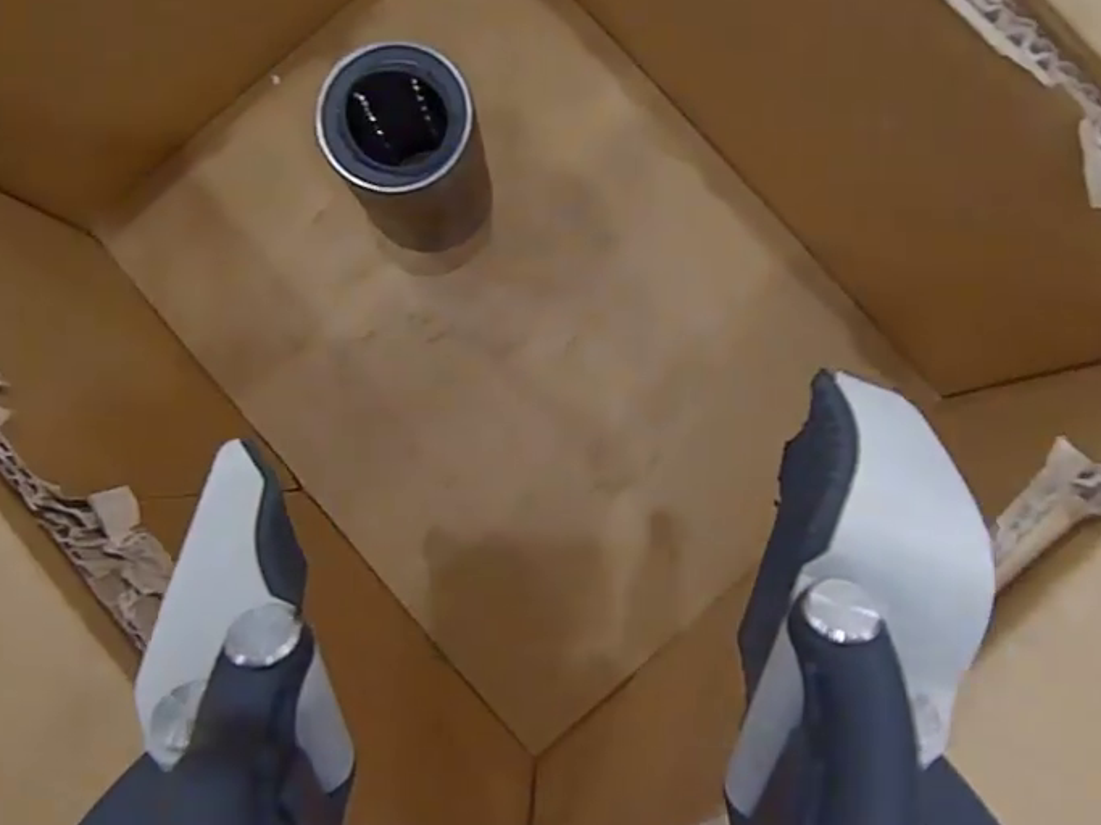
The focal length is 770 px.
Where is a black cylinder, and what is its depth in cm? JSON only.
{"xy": [398, 136], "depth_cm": 27.3}
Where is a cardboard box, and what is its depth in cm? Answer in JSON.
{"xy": [1001, 18], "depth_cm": 16.1}
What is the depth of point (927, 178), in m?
0.216
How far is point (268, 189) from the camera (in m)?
0.313
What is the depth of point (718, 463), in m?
0.304
